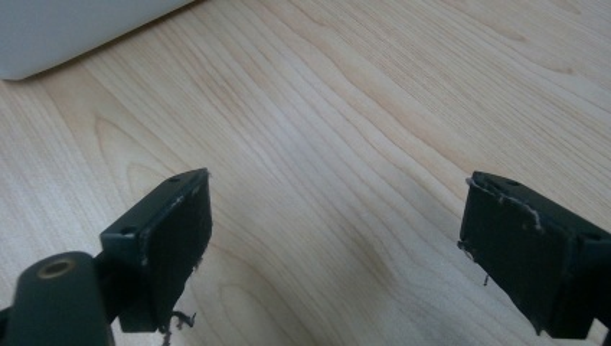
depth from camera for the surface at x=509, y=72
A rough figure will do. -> 18cm
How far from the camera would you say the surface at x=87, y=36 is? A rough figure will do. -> 15cm
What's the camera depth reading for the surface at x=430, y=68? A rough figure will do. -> 18cm
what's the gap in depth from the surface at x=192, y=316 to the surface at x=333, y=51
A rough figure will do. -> 6cm
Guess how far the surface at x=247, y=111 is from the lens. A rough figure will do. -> 15cm
